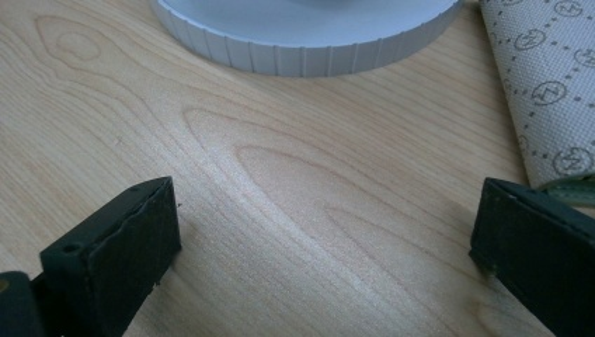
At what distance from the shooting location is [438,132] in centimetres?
11.3

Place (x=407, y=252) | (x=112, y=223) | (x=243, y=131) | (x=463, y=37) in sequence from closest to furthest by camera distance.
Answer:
(x=112, y=223), (x=407, y=252), (x=243, y=131), (x=463, y=37)

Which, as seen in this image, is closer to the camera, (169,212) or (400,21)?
(169,212)

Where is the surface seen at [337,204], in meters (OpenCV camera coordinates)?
(0.014, 0.012, 0.101)

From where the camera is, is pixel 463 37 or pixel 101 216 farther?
pixel 463 37

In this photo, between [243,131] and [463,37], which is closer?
[243,131]

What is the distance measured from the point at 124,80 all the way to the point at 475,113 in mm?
142

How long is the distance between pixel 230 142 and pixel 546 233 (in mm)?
94

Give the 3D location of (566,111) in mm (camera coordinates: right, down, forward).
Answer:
(80, -17, 90)

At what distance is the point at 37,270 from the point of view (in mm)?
92

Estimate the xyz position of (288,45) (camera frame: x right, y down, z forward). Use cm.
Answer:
(-0.3, -4.6, 11.4)

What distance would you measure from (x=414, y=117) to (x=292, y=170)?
52 mm

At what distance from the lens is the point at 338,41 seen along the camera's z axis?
11.6 centimetres

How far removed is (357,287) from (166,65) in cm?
11.6

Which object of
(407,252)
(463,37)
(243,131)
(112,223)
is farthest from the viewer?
(463,37)

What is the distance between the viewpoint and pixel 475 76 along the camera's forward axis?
126mm

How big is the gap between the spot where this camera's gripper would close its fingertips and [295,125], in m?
0.027

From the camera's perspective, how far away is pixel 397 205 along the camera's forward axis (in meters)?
0.101

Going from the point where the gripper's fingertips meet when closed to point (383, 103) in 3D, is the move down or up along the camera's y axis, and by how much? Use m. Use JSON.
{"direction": "up", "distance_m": 0.034}

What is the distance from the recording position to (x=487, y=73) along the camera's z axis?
0.414 feet

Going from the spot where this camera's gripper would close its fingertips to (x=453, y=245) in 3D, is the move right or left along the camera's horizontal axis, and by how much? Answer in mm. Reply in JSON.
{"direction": "right", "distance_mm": 40}

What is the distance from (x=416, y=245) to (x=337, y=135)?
46 millimetres

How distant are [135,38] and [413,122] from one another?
0.127 metres

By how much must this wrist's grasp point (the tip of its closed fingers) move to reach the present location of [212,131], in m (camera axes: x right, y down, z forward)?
(-0.040, -0.022, 0.002)

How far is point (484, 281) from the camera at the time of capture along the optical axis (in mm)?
90

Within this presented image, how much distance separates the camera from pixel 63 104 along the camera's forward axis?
0.121 metres

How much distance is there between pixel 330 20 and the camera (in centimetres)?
12.3
